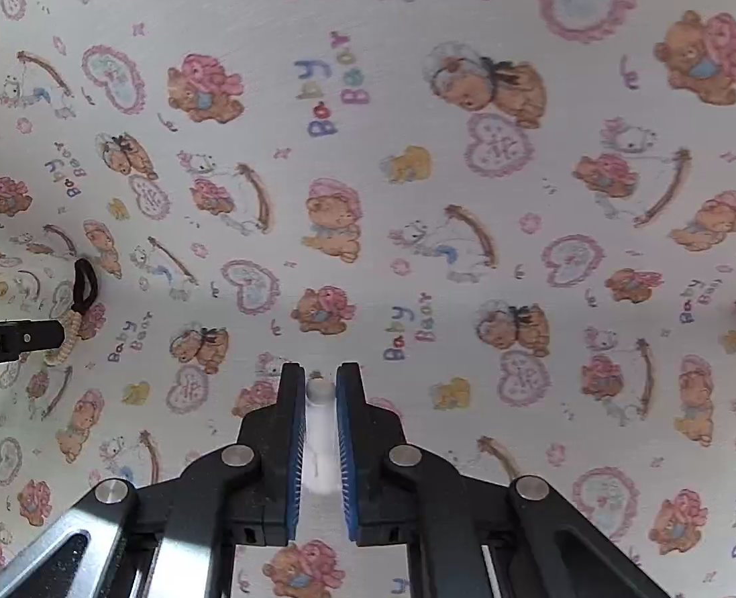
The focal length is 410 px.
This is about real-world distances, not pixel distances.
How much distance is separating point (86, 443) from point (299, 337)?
0.460 feet

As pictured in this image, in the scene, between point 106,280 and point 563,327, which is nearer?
point 563,327

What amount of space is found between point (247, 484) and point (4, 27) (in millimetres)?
211

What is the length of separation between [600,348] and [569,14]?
155 mm

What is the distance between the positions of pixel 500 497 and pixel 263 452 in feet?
0.161

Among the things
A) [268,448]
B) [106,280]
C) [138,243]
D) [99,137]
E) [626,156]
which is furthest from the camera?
[106,280]

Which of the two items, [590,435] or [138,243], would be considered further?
[138,243]

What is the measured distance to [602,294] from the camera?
0.622 ft

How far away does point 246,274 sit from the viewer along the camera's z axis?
0.714 ft

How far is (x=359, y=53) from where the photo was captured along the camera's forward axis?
0.361ft

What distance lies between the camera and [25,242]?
0.206m

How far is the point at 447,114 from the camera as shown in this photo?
4.90 inches

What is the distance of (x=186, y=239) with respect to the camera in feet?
0.673

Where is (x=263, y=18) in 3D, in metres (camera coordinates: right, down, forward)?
(-0.030, -0.086, 0.102)

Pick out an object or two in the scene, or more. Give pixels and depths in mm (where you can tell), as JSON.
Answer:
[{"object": "printed sheet", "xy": [454, 153], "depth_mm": 138}, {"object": "white tissue scrap", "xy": [321, 441]}]

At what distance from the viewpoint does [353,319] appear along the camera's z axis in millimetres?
212

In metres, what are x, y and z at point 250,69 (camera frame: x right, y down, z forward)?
(-0.038, -0.077, 0.118)

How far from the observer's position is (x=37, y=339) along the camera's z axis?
0.623ft
